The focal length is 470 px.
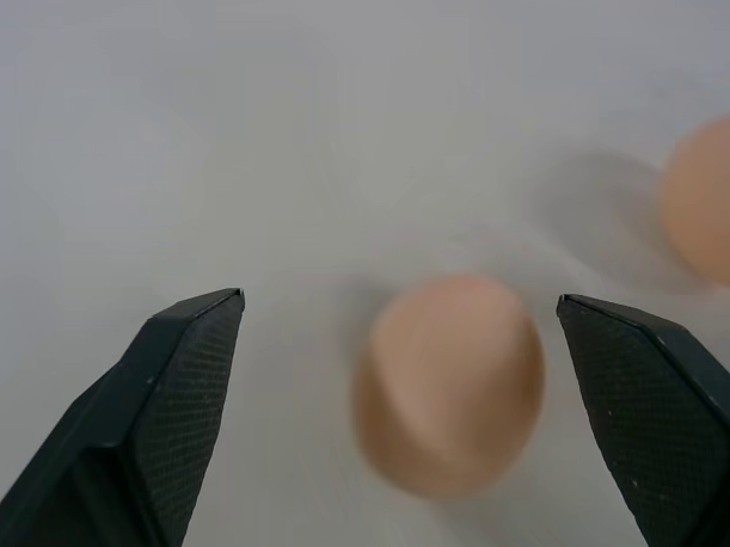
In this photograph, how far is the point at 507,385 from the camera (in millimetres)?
88

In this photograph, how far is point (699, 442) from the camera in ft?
0.199

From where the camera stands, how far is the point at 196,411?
0.245 ft

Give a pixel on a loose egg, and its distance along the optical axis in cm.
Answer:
[452,381], 8.8 cm

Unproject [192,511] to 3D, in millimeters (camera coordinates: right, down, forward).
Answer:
(-27, 38, 74)

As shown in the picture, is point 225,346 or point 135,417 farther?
point 225,346

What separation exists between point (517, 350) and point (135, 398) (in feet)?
0.221

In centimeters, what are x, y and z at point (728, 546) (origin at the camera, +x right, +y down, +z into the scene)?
(4.6, 3.5, 5.8)

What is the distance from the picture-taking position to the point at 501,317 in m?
0.094

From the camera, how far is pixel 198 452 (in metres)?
0.076

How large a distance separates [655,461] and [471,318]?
0.126 ft

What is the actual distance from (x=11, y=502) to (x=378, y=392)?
0.193 feet

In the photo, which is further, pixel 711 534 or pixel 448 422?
pixel 448 422

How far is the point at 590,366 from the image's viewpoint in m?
0.088

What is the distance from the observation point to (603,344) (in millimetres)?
84

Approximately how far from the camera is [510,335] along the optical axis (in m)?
0.093

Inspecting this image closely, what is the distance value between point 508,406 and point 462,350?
13 mm
